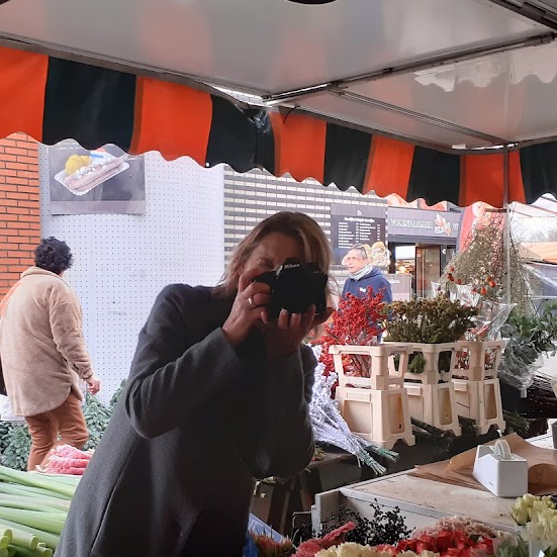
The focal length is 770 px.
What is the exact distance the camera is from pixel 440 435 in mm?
3606

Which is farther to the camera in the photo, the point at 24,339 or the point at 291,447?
the point at 24,339

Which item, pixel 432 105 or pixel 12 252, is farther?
pixel 12 252

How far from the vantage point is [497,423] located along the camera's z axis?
158 inches

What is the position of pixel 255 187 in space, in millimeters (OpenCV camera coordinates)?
(-95, -365, 3112)

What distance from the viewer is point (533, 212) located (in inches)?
237

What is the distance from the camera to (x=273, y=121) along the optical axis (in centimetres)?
341

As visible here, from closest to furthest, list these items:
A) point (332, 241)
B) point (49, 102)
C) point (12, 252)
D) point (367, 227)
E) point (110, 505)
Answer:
point (110, 505)
point (49, 102)
point (332, 241)
point (367, 227)
point (12, 252)

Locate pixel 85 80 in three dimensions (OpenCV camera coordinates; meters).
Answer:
(-0.69, -0.70, 2.73)

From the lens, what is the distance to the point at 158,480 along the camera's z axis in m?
2.20

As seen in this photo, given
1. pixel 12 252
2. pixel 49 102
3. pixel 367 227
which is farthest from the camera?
pixel 12 252

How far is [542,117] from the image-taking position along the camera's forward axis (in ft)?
13.3

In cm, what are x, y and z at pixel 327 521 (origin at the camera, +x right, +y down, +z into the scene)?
(13, 67, 211)

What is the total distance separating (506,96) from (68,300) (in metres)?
2.38

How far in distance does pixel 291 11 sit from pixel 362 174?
1674 mm

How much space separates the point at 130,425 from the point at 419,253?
3.48 m

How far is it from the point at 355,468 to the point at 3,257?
10.9 feet

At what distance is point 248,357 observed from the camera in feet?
7.55

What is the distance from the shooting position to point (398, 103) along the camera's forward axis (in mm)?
3545

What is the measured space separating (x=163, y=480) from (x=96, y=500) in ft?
0.69

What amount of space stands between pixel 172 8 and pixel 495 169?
303 centimetres

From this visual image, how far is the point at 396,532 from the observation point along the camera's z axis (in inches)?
70.6

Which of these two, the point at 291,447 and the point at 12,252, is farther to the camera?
the point at 12,252
